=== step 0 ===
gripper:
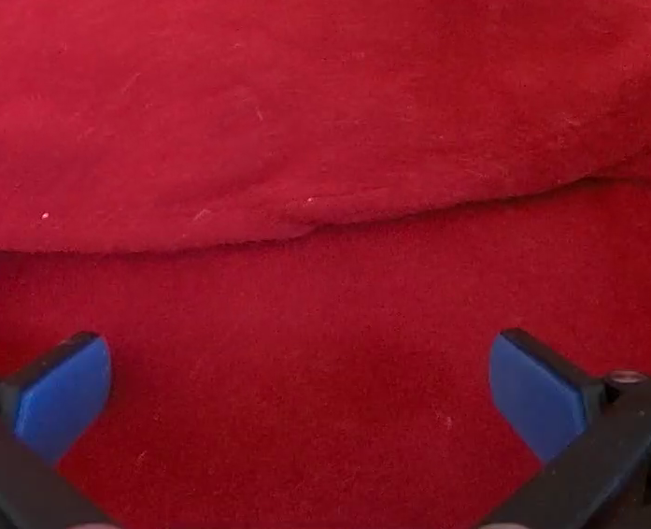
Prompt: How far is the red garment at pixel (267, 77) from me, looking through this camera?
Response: 174 mm.

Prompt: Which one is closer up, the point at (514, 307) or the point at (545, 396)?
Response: The point at (545, 396).

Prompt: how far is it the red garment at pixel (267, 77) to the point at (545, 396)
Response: 106 mm.

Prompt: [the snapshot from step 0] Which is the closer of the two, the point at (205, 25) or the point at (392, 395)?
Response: The point at (392, 395).

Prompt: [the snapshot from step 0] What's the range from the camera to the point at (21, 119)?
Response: 159 mm.

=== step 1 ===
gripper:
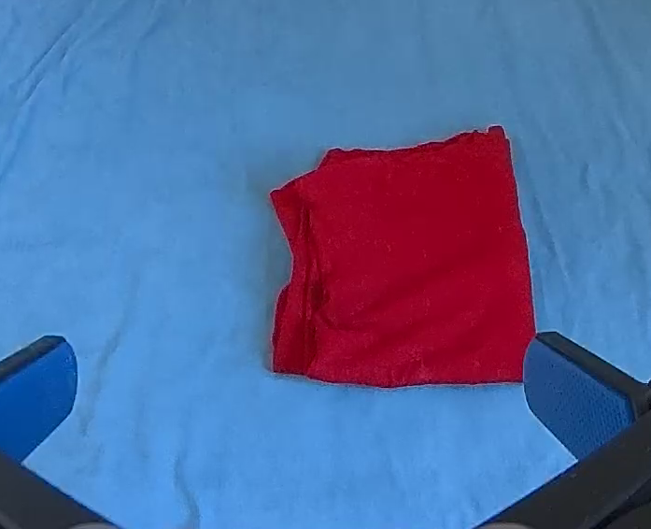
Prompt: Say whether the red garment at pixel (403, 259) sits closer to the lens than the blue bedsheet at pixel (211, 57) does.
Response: Yes.

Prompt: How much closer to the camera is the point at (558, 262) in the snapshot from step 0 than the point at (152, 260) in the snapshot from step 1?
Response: 502 mm.

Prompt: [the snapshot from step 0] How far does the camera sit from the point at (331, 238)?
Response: 169 mm.

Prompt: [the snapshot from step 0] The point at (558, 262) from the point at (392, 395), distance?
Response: 59 mm.

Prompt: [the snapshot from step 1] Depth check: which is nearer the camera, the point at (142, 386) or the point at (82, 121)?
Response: The point at (142, 386).

